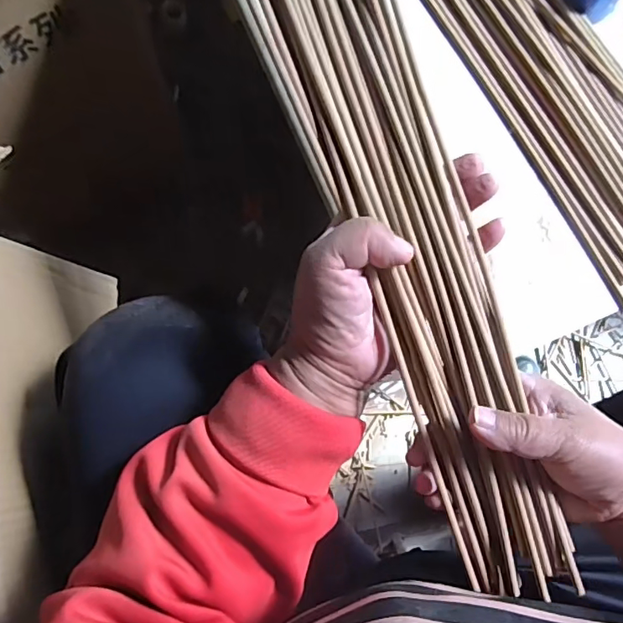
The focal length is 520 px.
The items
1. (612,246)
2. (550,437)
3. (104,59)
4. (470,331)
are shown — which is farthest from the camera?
(104,59)

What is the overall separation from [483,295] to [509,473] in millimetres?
98

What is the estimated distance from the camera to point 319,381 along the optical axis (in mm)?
275

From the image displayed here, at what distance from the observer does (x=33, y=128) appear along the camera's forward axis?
24.58 inches

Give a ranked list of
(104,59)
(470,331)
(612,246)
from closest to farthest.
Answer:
(470,331), (612,246), (104,59)

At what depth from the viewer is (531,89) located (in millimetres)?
400

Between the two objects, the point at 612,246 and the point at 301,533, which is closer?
the point at 301,533

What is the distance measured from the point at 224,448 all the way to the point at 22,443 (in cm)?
18.4

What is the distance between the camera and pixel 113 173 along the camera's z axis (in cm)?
70.4

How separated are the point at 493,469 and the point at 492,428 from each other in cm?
3.7

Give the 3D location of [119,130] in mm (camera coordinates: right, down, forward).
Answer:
(-218, -201, 685)

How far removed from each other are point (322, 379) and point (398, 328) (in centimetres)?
4.9

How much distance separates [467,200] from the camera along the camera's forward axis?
0.960 ft

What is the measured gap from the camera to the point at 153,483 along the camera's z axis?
27.0 cm

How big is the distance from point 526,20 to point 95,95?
0.454 m

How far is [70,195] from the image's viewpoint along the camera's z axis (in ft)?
2.254

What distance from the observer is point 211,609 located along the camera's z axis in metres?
0.251

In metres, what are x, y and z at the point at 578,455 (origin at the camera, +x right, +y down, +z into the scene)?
(0.133, 0.073, 0.237)

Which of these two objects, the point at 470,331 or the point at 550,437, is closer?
the point at 550,437

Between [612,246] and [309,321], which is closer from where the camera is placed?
[309,321]

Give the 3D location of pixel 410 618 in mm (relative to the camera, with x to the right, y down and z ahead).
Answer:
(42, 130, 197)

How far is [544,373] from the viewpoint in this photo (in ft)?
2.571

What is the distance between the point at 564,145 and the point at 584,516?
0.269 metres
